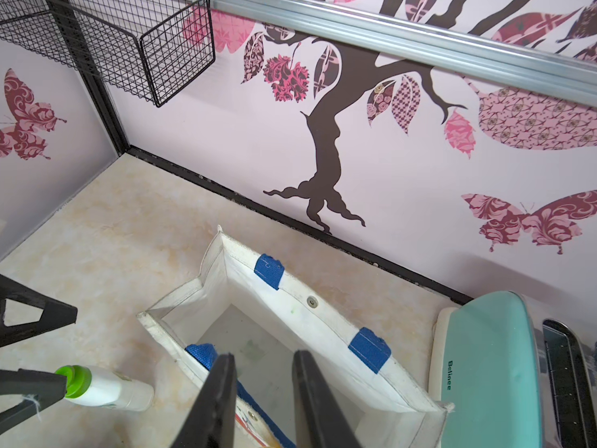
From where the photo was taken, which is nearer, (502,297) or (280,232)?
(502,297)

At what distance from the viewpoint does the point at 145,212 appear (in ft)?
2.035

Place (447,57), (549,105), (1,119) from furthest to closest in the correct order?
(1,119) → (549,105) → (447,57)

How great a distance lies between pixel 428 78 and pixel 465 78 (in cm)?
4.4

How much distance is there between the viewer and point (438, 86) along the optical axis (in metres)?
0.406

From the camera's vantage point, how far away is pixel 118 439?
40.0 cm

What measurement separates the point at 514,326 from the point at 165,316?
0.468m

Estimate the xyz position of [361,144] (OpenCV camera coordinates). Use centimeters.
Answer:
(11.1, -13.6, 51.0)

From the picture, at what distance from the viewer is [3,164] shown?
1.598 ft

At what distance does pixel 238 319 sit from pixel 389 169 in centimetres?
39.3

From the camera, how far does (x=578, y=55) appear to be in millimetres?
335

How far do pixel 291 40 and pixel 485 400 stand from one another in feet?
1.801

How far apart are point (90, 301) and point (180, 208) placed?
26.0 centimetres

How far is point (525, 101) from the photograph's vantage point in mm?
388

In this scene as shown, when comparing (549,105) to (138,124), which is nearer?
(549,105)

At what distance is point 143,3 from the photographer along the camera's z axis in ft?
1.409

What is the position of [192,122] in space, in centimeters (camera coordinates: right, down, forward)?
(-25.1, -22.3, 60.3)

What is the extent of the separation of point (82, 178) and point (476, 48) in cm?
85.8

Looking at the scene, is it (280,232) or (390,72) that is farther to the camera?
(280,232)

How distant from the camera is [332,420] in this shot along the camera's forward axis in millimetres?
67

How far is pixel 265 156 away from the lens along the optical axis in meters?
0.605

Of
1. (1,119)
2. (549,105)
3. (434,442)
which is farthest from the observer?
(1,119)

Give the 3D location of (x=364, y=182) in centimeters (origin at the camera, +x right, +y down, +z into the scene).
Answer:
(12.8, -7.9, 56.9)
